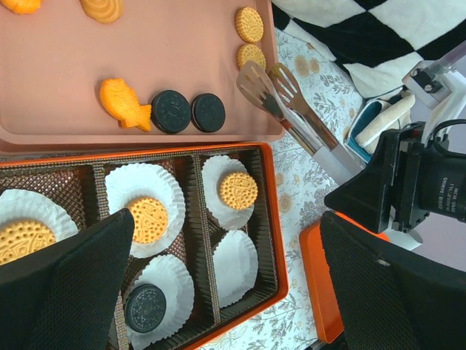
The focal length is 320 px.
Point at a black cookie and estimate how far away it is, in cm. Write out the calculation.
Location: (171, 104)
Edge pixels: (170, 90), (170, 133)
Apparent size = 133 - 90 = 43 px
Physical size ≈ 4.7 cm
Distance from the camera = focal length · physical size / apparent size = 320 · 4.7 / 43 = 35.0 cm
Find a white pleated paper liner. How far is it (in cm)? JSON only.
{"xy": [19, 205], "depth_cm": 26.6}
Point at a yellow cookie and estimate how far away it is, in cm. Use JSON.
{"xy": [24, 236], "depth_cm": 26.2}
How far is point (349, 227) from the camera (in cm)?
11.7
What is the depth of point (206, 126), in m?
0.37
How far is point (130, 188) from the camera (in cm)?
32.8
